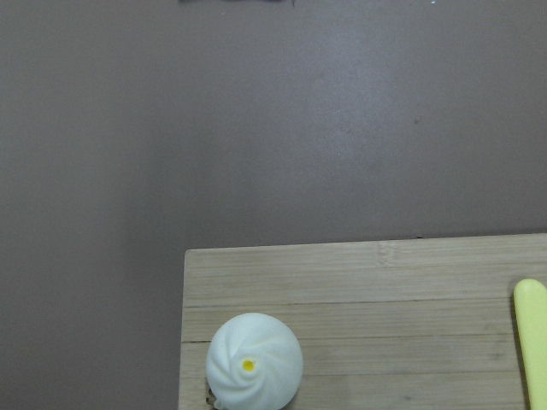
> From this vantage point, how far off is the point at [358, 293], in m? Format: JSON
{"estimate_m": 0.270}
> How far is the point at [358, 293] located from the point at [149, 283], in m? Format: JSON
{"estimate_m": 0.155}
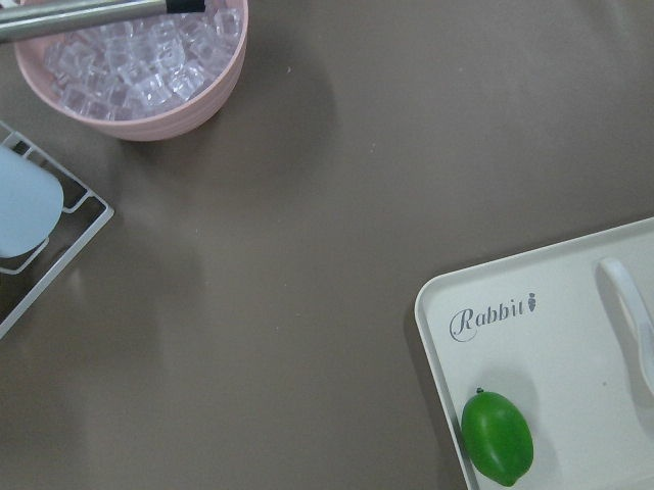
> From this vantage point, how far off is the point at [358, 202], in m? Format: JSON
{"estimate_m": 0.466}
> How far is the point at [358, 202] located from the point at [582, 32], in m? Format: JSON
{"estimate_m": 0.319}
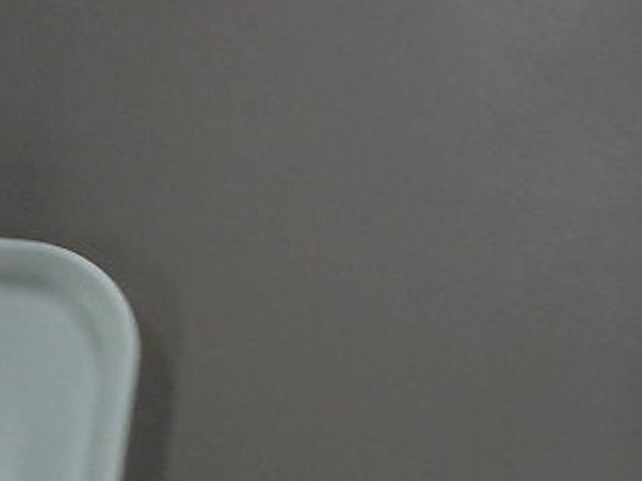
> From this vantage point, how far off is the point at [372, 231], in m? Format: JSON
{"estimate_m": 0.315}
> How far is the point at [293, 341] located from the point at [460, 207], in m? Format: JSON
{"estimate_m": 0.077}
